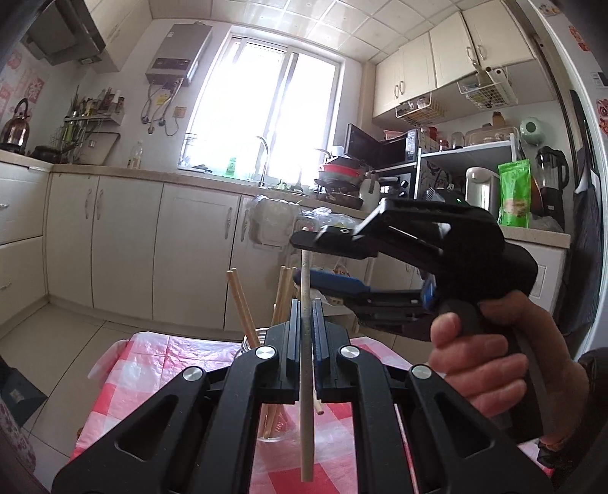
- Depth of the upright chopstick seen at (x=306, y=380) from the viewer?
A. 0.184 m B. 0.091 m
- B
- Depth estimate for the surface at (x=344, y=320), please.
A. 4.349 m B. 0.543 m C. 1.086 m D. 2.173 m
- C
- Which is more close to camera, the surface at (x=457, y=163) or the surface at (x=174, y=158)?
A. the surface at (x=457, y=163) B. the surface at (x=174, y=158)
- A
- Which object, the surface at (x=470, y=84) or the surface at (x=306, y=241), has more distance to the camera?
A. the surface at (x=306, y=241) B. the surface at (x=470, y=84)
- B
